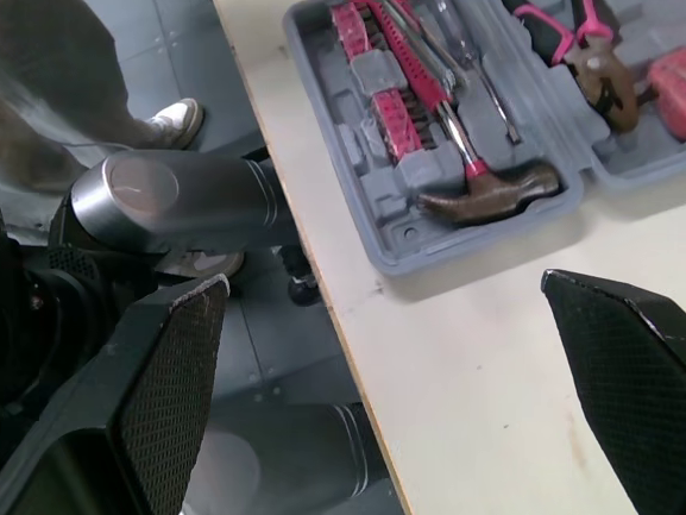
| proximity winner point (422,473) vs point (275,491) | Point (422,473) |
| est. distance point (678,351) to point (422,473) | 0.193 m |
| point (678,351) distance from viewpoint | 0.065 m |
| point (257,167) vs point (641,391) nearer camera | Point (641,391) |
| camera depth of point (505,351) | 0.241 m |
